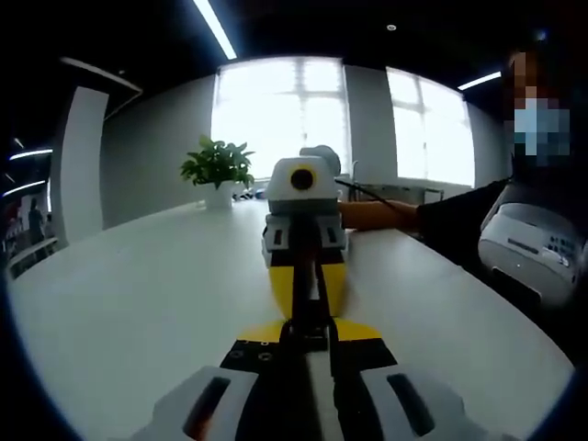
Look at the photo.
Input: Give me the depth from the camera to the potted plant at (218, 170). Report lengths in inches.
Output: It's about 31.8 inches away.
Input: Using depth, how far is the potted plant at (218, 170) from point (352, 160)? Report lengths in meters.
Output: About 1.824 meters, straight-line.
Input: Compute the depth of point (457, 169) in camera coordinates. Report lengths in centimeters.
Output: Approximately 226.5 centimeters.
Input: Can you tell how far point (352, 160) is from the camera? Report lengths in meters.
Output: Point (352, 160) sits about 2.219 meters away.
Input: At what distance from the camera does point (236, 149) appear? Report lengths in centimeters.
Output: I'd say 85.7 centimeters.
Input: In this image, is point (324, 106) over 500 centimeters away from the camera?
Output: No
